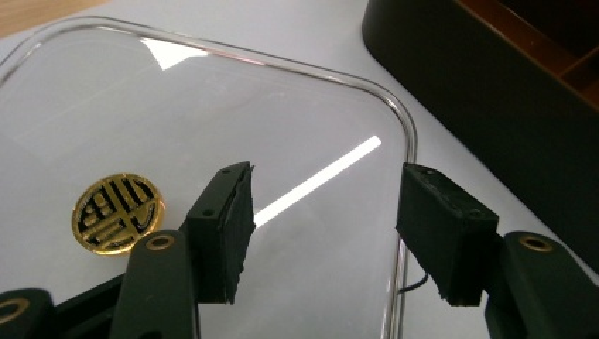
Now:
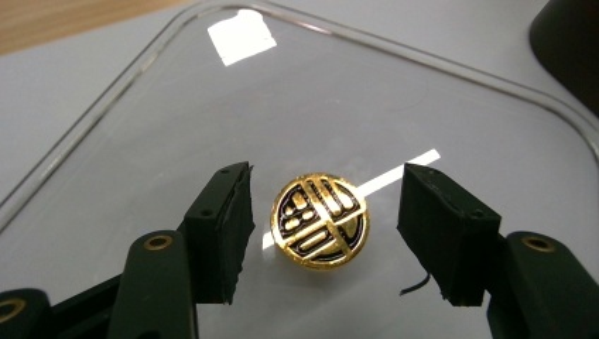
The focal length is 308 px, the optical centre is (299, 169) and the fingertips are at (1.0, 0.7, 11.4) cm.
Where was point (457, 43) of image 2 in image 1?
[297, 42]
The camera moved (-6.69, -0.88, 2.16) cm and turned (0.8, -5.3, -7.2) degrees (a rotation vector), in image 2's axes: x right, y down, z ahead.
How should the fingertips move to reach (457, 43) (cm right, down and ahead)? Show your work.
In image 1: (297, 42)
Lens distortion: small
Corrected for the turn = (297, 42) rotated by (-0.8, 5.3, 7.2) degrees = (341, 49)
Parallax in x = 341 - 457 = -116 px
Pixels from centre = 341 - 299 = 42 px
Depth = (focal length * move right - pixels from centre * move ahead) / parallax = (308 * (-6.69) - 42 * 2.16) / (-116) = (-2060.52 - 90.72) / (-116) = -2151.24 / (-116) = 18.5 cm
Right of the camera ≈ 9.6 cm
Down from the camera ≈ -7.7 cm
Offset = (right, down, depth) - fingertips = (9.6, -7.7, 18.5) - (1.0, 0.7, 11.4) = (8.6, -8.4, 7.1) cm
Would the fingertips close on that exact spot? no
